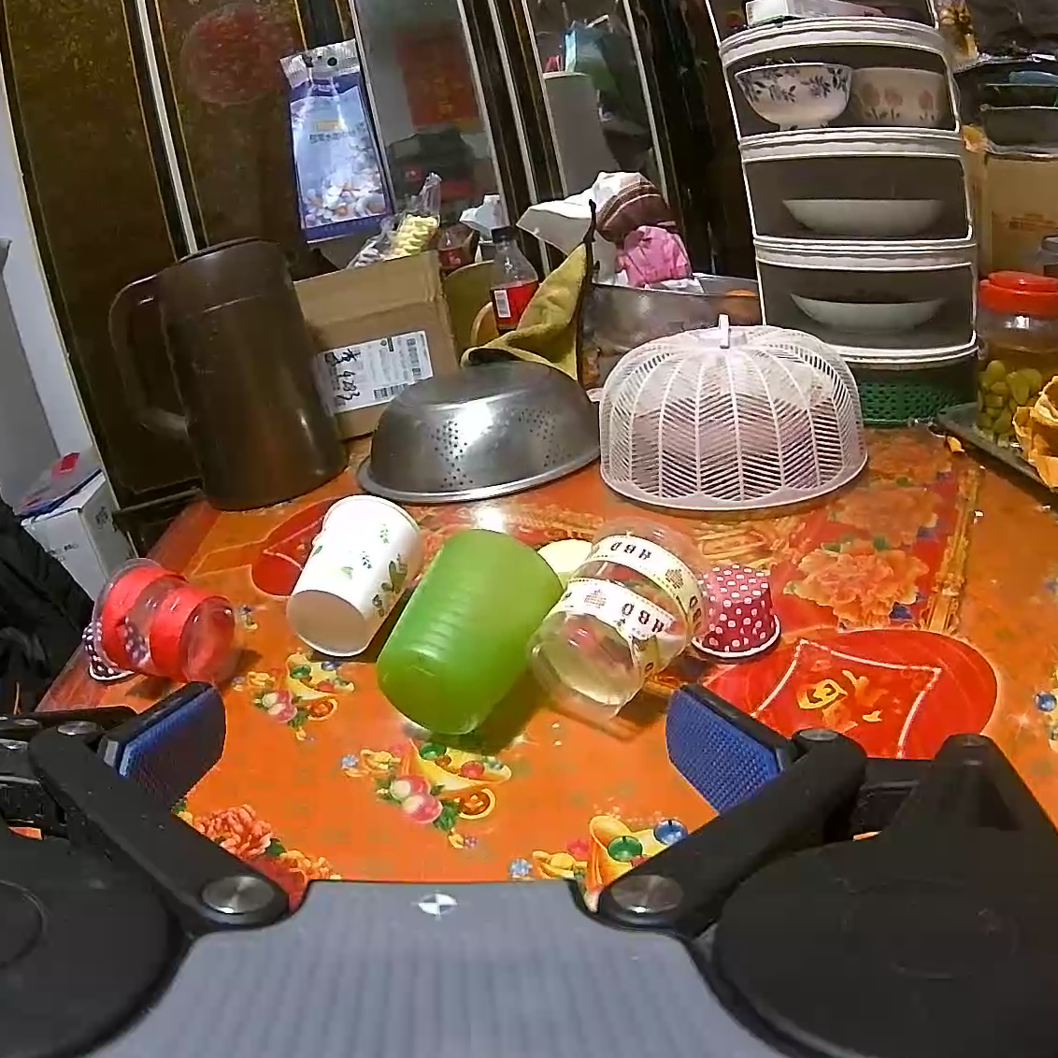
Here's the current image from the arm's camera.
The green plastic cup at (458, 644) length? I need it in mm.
Approximately 98 mm.

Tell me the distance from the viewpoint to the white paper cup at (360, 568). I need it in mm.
Approximately 387 mm.

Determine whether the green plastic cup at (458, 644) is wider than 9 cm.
No.

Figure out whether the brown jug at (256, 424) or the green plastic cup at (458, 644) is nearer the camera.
The green plastic cup.

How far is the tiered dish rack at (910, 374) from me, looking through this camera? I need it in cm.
Approximately 50.5 cm.

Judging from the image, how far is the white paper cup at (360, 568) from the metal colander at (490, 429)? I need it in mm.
Approximately 246 mm.

